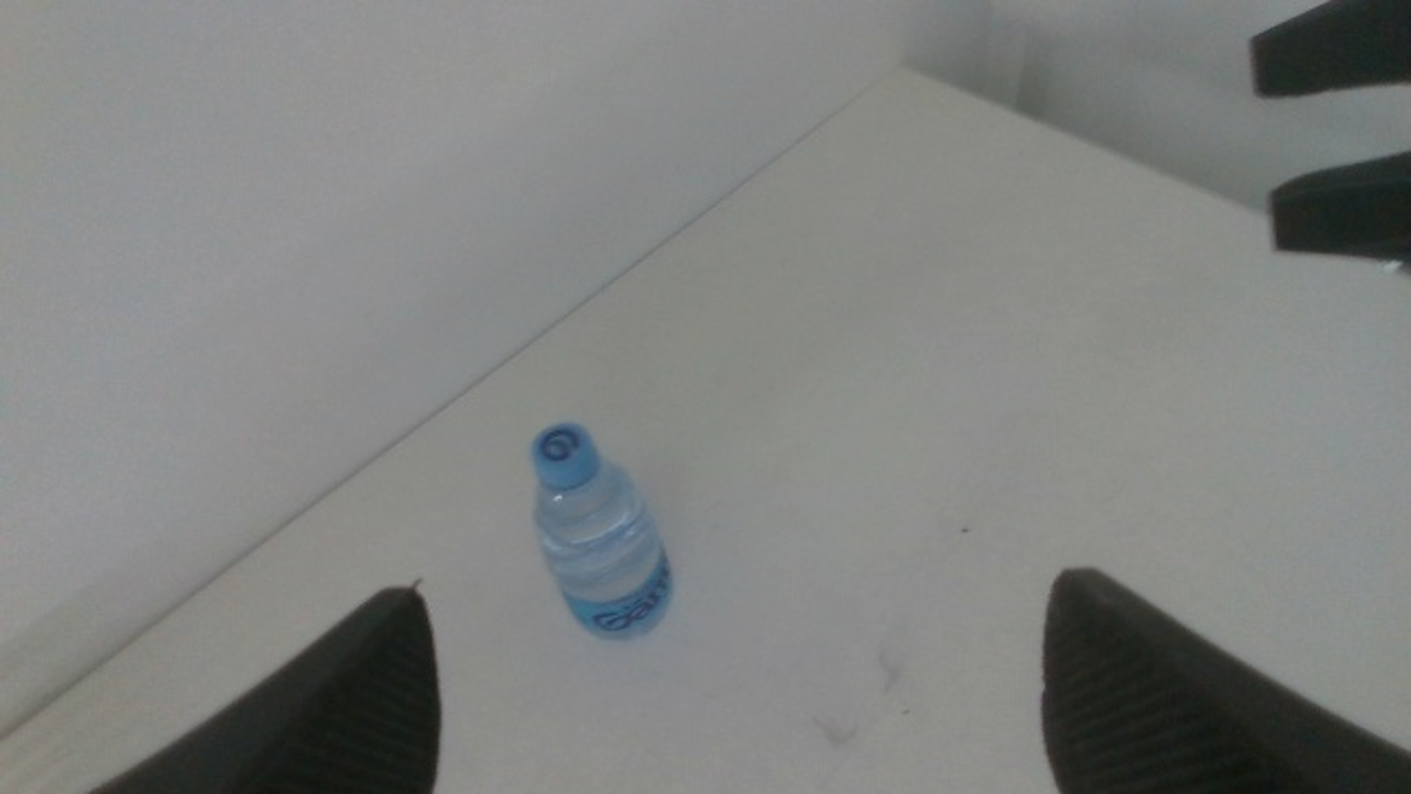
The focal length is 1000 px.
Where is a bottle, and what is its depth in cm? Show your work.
Location: (600, 541)
Edges: (546, 555), (644, 506)
Span in pixels = √((644 − 546)² + (555 − 506)²) = 110 px
Real span ≈ 5.8 cm
Distance from the camera = focal length × real span ÷ span in pixels = 1000 × 5.8 ÷ 110 = 52.7 cm
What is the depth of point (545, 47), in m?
0.65
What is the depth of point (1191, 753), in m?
0.09
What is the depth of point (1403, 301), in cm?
68.1
